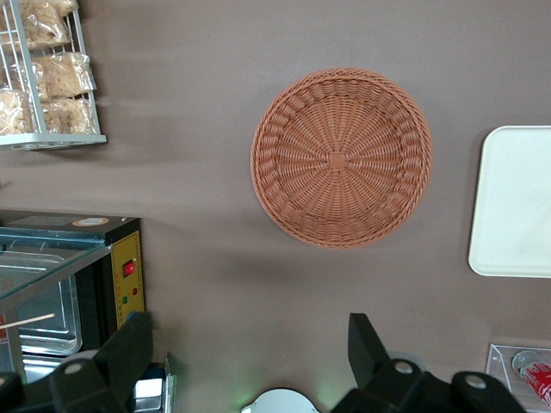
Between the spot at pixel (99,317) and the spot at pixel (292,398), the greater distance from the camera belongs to the spot at pixel (292,398).
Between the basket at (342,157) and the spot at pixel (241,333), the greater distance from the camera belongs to the spot at pixel (241,333).
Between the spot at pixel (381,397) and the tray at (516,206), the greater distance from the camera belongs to the tray at (516,206).
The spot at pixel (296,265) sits 649 mm from the camera.
